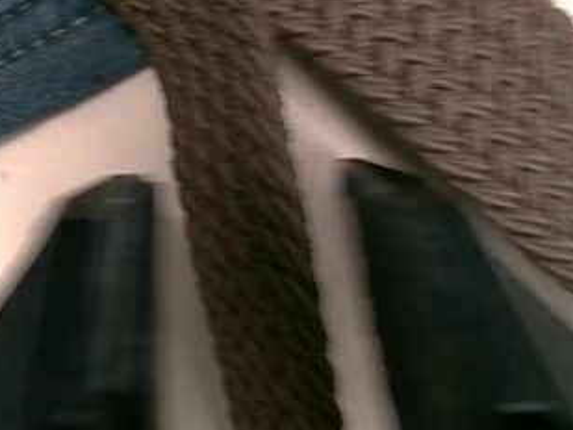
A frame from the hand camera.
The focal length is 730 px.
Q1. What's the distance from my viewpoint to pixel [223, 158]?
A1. About 9.0 centimeters.

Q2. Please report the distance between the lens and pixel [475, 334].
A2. About 6.9 centimeters.

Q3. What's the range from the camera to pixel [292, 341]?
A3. About 8.9 centimeters.

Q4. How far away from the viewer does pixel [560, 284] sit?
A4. About 9.9 centimeters.

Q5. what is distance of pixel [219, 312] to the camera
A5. About 9.4 centimeters.

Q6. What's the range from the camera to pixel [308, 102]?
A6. About 10.2 centimeters.

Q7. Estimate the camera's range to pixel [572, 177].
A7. About 9.7 centimeters.

